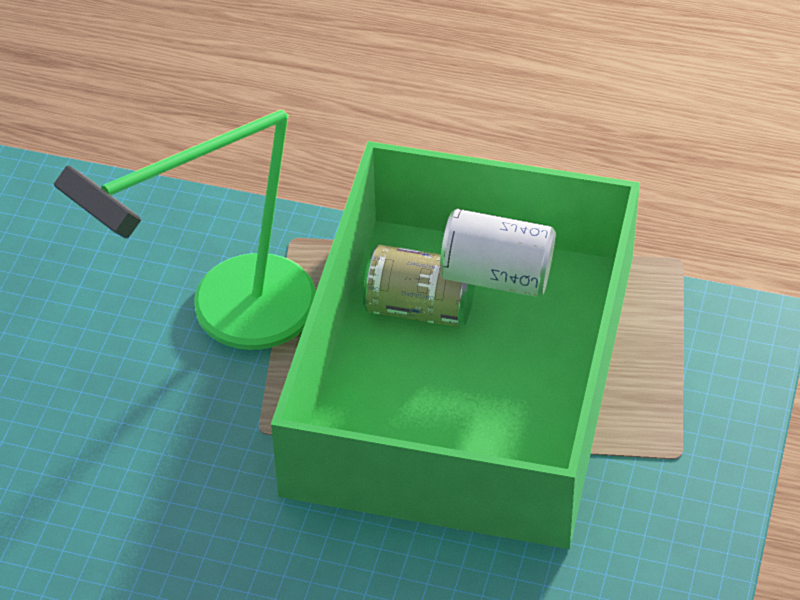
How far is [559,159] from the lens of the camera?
373.2 centimetres

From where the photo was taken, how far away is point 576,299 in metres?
2.364

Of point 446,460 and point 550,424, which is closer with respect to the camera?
point 446,460

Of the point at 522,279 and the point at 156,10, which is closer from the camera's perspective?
the point at 522,279

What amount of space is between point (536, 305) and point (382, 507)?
1.056 ft

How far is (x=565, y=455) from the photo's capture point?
2225mm

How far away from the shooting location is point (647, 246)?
11.795 feet

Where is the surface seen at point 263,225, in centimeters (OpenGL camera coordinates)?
(-14.5, 7.9, -229.4)

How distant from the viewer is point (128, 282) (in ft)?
7.871

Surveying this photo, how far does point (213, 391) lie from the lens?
7.530 ft

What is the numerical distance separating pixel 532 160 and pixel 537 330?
1424mm

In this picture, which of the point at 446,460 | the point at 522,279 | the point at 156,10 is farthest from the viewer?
the point at 156,10

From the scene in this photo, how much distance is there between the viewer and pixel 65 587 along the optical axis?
2.135 metres

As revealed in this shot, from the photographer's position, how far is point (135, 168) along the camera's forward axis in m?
3.735

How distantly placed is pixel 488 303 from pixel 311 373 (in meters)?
0.243

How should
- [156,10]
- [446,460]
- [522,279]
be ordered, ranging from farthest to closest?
[156,10], [522,279], [446,460]

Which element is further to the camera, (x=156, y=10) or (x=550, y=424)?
(x=156, y=10)

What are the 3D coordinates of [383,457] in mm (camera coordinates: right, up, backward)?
(-16, -153, -2108)

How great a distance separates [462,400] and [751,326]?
1.084 feet

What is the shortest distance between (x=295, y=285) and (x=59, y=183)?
37.7 centimetres

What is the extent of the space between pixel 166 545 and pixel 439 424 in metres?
0.311

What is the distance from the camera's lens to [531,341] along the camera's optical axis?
7.632 ft

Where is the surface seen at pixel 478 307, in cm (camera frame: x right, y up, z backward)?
(8.5, -0.8, -235.9)
